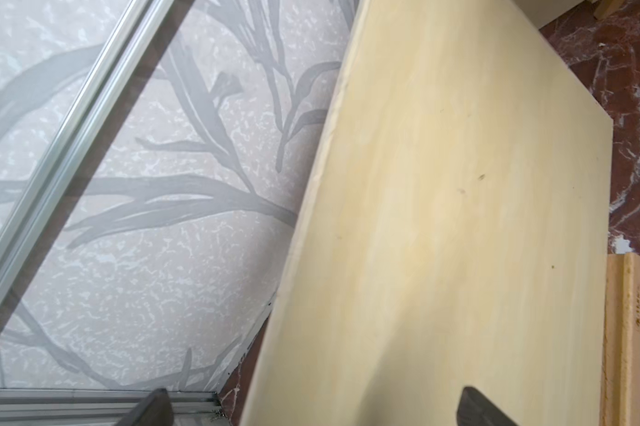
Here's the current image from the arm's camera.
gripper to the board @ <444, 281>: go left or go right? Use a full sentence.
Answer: Measured against the claw, the board @ <444, 281> lies right.
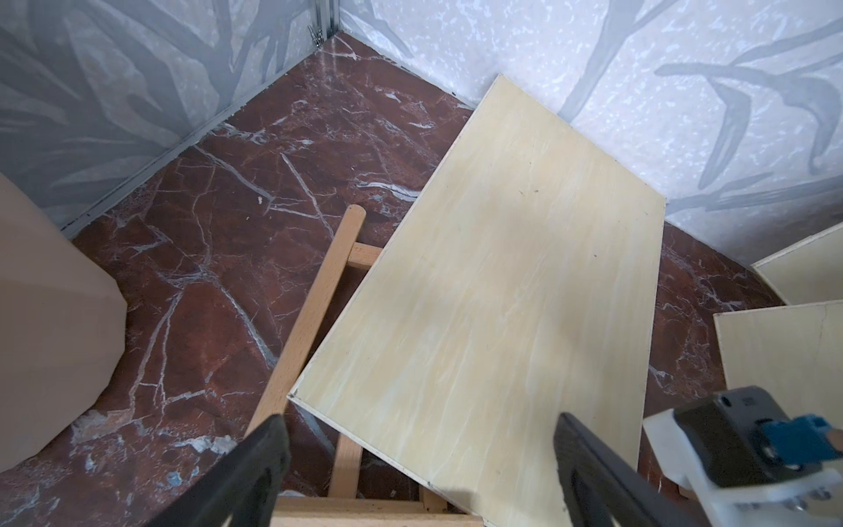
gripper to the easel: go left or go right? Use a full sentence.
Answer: Measured against the claw, the easel lies left.
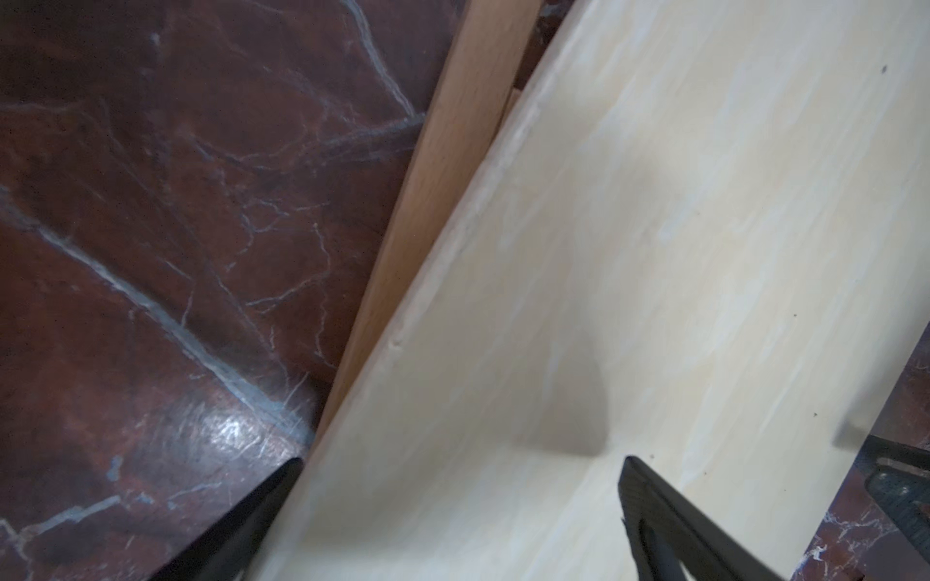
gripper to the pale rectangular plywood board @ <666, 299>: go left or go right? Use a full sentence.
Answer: Measured against the claw, the pale rectangular plywood board @ <666, 299> lies right.
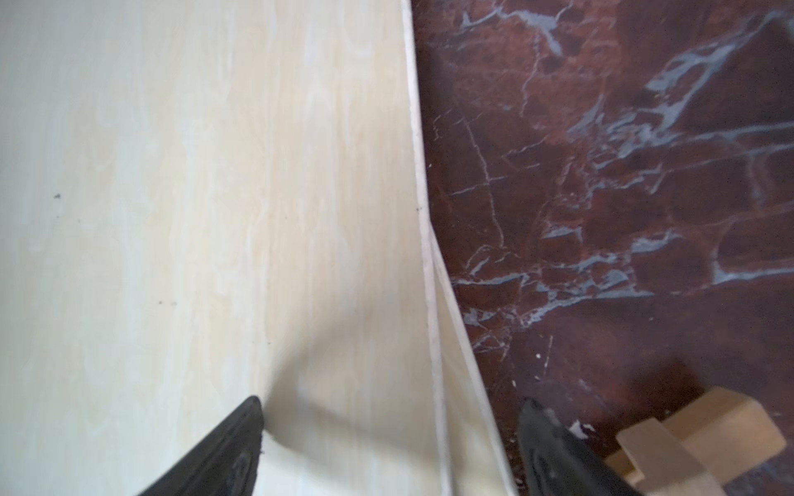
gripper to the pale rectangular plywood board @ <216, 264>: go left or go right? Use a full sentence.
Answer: Measured against the claw, the pale rectangular plywood board @ <216, 264> lies left.
